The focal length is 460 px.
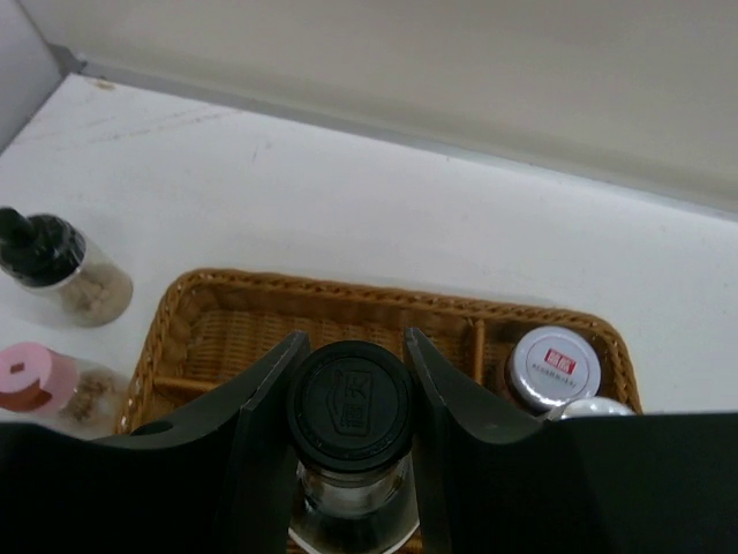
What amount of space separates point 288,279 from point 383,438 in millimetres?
307

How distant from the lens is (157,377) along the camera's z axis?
1.169ft

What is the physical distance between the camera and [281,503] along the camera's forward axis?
10.3cm

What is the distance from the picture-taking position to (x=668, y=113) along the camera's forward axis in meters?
0.453

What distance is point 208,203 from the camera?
504 millimetres

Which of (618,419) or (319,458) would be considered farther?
(319,458)

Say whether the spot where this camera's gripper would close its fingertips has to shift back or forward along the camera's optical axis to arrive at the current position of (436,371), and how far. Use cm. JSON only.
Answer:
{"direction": "back", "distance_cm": 4.6}

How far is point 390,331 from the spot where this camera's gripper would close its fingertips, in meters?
0.283

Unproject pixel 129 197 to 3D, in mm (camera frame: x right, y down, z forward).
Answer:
(-272, -93, 507)

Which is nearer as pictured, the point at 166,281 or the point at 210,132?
the point at 166,281

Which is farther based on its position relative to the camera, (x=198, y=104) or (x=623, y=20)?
(x=198, y=104)

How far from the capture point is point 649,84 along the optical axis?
0.431 meters

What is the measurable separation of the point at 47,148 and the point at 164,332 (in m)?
0.343

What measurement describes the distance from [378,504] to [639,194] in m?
0.524

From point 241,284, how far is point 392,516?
29.6 cm

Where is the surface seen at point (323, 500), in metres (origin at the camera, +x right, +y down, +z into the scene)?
(-0.013, 0.060, 0.123)

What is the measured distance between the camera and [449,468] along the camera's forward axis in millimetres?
65

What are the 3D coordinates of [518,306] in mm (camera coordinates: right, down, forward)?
(126, 22, 388)

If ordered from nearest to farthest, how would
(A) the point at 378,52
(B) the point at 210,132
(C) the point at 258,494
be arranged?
1. (C) the point at 258,494
2. (A) the point at 378,52
3. (B) the point at 210,132

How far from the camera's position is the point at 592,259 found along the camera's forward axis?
479 millimetres

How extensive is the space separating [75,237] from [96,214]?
0.483 feet

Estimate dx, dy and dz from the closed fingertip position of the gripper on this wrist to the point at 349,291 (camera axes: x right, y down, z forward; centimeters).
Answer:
(-1.3, -1.0, 24.4)

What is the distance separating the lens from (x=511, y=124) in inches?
20.56

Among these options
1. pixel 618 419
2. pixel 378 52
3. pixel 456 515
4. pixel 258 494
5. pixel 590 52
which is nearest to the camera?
pixel 618 419

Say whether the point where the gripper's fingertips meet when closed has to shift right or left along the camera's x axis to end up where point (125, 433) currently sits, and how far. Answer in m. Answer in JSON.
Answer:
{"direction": "left", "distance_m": 0.180}

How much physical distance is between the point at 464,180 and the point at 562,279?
0.156m

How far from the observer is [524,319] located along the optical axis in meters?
0.383
